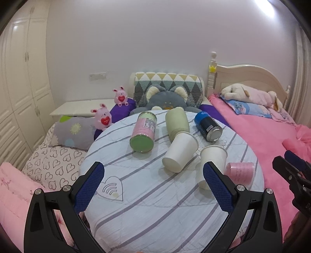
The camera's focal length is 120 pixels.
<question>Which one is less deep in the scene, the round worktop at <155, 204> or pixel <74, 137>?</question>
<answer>The round worktop at <155, 204>, I think.</answer>
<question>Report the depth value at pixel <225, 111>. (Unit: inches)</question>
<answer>That's 36.4in.</answer>
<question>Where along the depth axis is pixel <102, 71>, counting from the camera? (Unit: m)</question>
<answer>I'd say 1.191m.</answer>
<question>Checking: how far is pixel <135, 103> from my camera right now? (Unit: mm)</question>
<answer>The camera is 1098mm from pixel <135, 103>.</answer>
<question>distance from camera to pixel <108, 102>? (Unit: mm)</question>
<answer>Depth: 1300mm.</answer>
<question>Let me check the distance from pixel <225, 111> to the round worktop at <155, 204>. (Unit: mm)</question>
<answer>My estimate is 1004mm.</answer>
